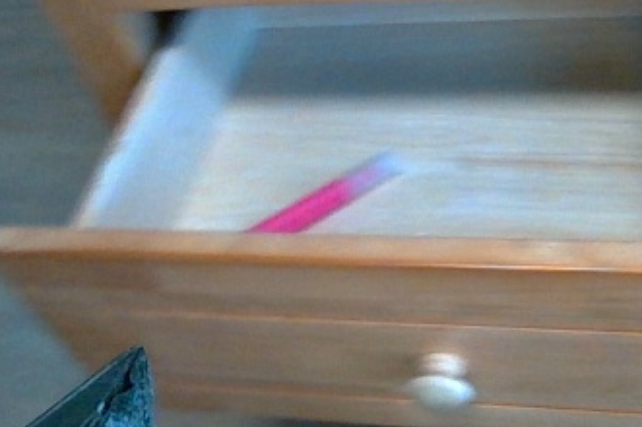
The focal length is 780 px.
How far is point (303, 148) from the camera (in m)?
0.47
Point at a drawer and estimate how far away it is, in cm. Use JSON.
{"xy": [631, 212], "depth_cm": 40.7}
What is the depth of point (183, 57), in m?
0.45
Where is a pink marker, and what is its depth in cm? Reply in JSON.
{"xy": [367, 175], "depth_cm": 44.5}
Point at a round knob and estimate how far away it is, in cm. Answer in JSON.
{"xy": [441, 389], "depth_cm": 32.4}
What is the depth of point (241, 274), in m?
0.30
